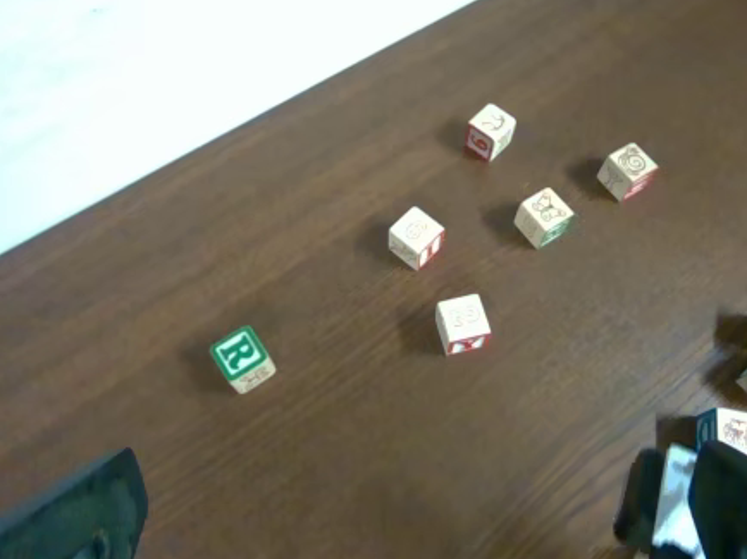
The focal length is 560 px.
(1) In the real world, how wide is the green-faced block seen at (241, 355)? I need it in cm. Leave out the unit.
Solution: 3.1
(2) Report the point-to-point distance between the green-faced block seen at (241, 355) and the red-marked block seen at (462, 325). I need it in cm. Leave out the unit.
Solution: 15.0
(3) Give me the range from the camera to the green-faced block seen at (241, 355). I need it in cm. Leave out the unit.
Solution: 37.2
